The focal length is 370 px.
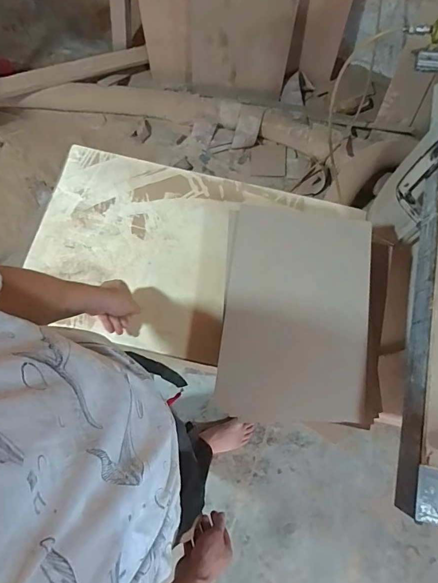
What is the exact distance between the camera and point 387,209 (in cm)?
117.7

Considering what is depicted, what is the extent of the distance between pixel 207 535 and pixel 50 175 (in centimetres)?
148.2

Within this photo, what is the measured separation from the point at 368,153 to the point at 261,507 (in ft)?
4.531

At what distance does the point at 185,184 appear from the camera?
0.928 m

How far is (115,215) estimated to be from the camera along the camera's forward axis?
0.899 m

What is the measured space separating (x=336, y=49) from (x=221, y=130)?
596 millimetres

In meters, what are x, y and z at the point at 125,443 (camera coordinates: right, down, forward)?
(-0.086, 0.141, 0.356)

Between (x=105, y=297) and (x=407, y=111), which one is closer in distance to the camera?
(x=105, y=297)

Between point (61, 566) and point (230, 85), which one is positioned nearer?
point (61, 566)

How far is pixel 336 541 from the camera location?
126.3cm

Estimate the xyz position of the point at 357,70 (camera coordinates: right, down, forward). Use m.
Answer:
(0.627, -0.998, 1.601)

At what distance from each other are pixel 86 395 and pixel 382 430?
125.3cm

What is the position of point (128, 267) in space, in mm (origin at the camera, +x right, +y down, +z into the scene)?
(-206, -58, 875)

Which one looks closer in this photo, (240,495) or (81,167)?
(81,167)

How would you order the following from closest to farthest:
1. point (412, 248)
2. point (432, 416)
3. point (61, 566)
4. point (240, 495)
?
point (61, 566) < point (432, 416) < point (412, 248) < point (240, 495)

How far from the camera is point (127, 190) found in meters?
0.917

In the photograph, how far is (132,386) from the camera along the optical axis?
44.6 cm

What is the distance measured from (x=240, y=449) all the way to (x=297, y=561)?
40.3cm

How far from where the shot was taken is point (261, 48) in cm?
152.7

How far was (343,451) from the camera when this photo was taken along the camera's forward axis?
1.309m

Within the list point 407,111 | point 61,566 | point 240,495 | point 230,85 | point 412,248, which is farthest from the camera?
point 230,85

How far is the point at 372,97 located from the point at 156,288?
1517 millimetres

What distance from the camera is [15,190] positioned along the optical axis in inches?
61.64
